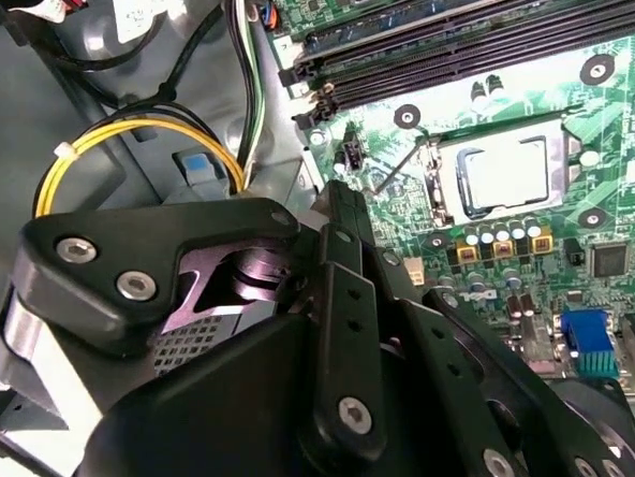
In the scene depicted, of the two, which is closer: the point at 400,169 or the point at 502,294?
the point at 400,169

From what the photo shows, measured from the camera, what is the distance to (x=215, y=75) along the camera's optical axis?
0.21 metres

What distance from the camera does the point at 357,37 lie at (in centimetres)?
14.9

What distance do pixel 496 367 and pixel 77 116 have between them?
22.1cm

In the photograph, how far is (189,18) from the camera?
192 mm

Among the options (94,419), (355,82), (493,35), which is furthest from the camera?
(355,82)

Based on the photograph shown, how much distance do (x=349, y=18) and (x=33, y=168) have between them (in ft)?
0.50

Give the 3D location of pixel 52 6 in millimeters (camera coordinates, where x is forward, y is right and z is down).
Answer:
(130, -84, -73)

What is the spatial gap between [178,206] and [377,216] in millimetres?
150

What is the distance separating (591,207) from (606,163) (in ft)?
0.08

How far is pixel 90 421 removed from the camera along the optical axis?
6.5cm

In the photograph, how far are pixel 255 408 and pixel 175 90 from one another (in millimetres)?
193

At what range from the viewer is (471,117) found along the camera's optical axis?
189mm

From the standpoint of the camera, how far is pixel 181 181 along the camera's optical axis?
253 mm

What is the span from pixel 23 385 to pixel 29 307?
2.3 centimetres

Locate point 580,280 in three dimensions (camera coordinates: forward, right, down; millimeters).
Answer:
(237, 146, 23)

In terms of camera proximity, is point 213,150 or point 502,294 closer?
point 213,150

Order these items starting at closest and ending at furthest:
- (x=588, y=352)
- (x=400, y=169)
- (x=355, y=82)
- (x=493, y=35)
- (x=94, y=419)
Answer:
(x=94, y=419)
(x=493, y=35)
(x=355, y=82)
(x=400, y=169)
(x=588, y=352)

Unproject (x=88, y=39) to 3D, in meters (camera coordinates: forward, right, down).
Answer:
(0.206, -0.114, -0.099)

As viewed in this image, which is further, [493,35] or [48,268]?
[493,35]

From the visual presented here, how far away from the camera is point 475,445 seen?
0.225 ft

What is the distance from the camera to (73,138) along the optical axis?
0.21 metres

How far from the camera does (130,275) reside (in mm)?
73
